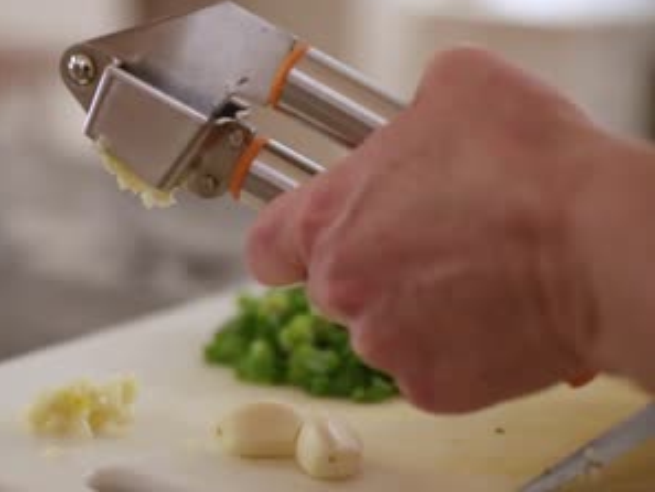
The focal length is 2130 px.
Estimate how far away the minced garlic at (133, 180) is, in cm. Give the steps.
Endpoints: (95, 146), (175, 201)
True size ~ 3.0 cm
Size in the image = sqrt((175 - 95)**2 + (201 - 146)**2) = 97 px
Depth = focal length * true size / size in the image = 2130 * 3.0 / 97 = 65.9 cm
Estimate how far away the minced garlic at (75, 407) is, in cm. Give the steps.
Endpoints: (27, 412), (135, 405)
True size ~ 3.3 cm
Size in the image = sqrt((135 - 27)**2 + (412 - 405)**2) = 108 px
Depth = focal length * true size / size in the image = 2130 * 3.3 / 108 = 65.1 cm
